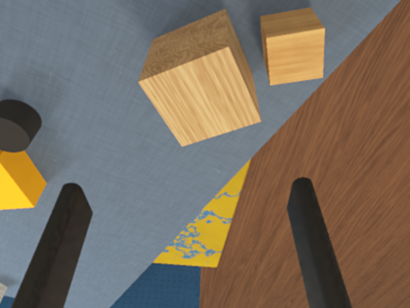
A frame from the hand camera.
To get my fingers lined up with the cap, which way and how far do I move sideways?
About 14.8 cm left, I think.
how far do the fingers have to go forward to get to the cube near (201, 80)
Something like 7.8 cm.
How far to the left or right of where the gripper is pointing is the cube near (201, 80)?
Estimate: 0.4 cm right.
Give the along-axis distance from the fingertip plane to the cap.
The cap: 11.3 cm.
